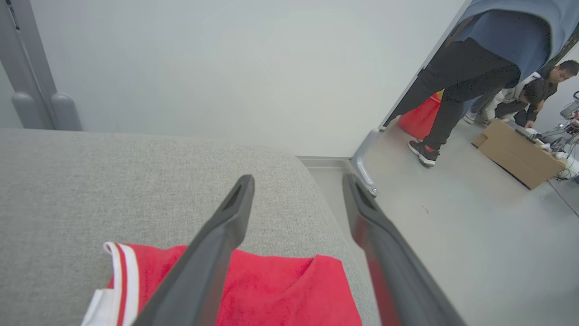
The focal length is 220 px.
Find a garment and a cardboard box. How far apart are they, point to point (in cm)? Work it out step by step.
Garment: pixel (282, 291), depth ~ 19.0 cm
Cardboard box: pixel (515, 153), depth ~ 181.5 cm
Difference across the image ~ 193.9 cm
Depth difference = 181.5 - 19.0 = 162.5 cm
Straight-line distance = sqrt(difference across the image**2 + depth difference**2) = sqrt(193.9**2 + 162.5**2) = 253.0 cm
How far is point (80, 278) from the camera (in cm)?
16.9
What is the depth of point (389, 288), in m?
0.061
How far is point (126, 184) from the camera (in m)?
0.243
